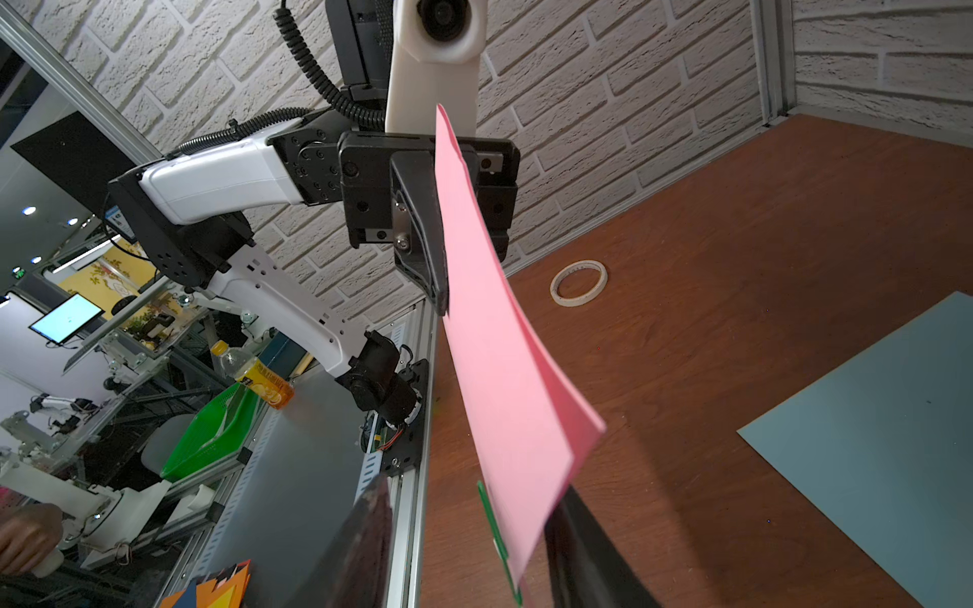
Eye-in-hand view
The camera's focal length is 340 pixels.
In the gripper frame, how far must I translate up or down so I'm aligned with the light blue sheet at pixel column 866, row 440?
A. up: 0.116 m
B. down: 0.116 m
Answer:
B
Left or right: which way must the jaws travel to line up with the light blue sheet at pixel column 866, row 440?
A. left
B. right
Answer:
B
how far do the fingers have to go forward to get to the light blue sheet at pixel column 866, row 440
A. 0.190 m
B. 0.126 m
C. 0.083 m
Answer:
B
